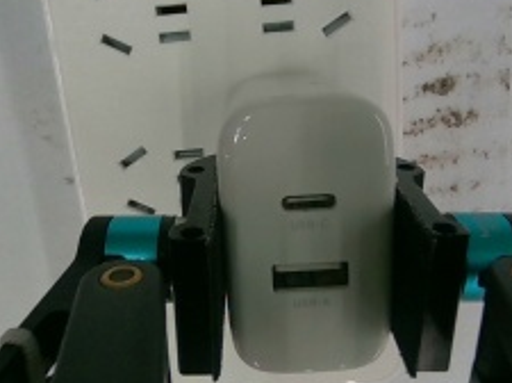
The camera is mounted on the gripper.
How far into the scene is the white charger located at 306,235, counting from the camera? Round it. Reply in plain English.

Estimated at 8cm.

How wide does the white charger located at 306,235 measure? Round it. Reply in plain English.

I'd estimate 3cm.

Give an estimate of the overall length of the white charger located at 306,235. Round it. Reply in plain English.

About 5cm, I think.

